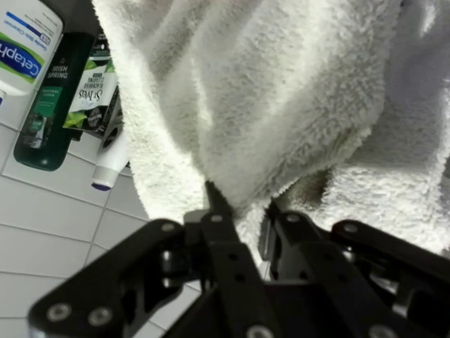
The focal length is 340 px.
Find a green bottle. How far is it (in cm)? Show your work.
Location: (54, 103)
Endpoints: (33, 167), (87, 33)
Size in pixels = sqrt((87 - 33)^2 + (167 - 33)^2) = 144 px
Actual size: about 22.6 cm
Distance = focal length * actual size / size in pixels = 340 * 22.6 / 144 = 53.4 cm
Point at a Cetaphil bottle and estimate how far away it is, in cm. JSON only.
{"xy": [14, 51], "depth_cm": 47.2}
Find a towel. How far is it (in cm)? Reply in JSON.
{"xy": [272, 84], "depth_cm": 14.6}
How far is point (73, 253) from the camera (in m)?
0.65
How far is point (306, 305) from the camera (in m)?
0.09
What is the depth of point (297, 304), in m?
0.09
